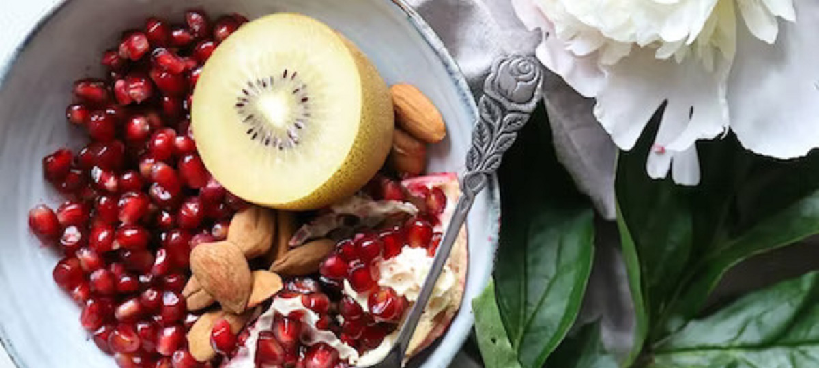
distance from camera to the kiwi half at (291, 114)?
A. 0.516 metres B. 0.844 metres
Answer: A
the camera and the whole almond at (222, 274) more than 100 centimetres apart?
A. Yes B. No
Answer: B
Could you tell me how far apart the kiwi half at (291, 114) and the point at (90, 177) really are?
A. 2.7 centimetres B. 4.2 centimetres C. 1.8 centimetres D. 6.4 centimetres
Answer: D
